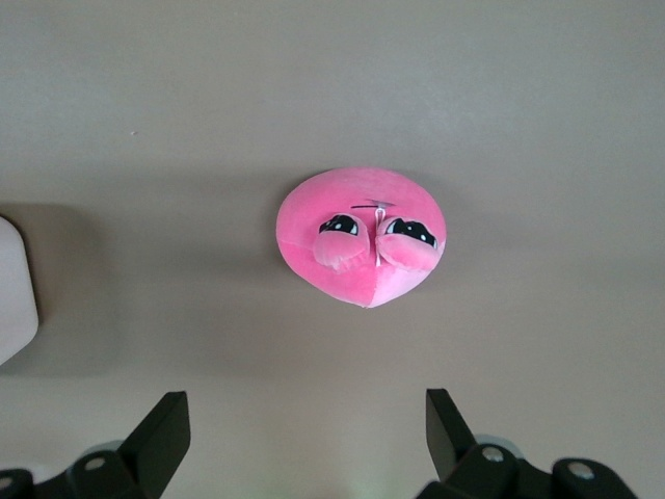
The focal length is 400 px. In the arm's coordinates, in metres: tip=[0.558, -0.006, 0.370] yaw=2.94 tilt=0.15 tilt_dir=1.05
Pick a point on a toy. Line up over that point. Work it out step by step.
Toy: at (361, 231)
Spot straight below the gripper: (329, 267)
Offset right in the picture ≈ 0.026 m
Offset up in the picture ≈ 0.027 m
Picture right, in the arm's axes = (cos(yaw), sin(yaw)) = (cos(2.94), sin(2.94)) = (-0.980, 0.200)
Picture up, in the arm's axes = (-sin(yaw), cos(yaw)) = (-0.200, -0.980)
Move = offset right · picture right + offset up · picture up = 0.026 · (-0.980, 0.200) + 0.027 · (-0.200, -0.980) = (-0.031, -0.021) m
New position = tip + move = (0.558, -0.006) + (-0.031, -0.021) = (0.527, -0.027) m
Length of the move = √((-0.031)² + (-0.021)²) = 0.037 m
Lined up already (within 0.02 m)? 0.037 ≥ 0.02, so no
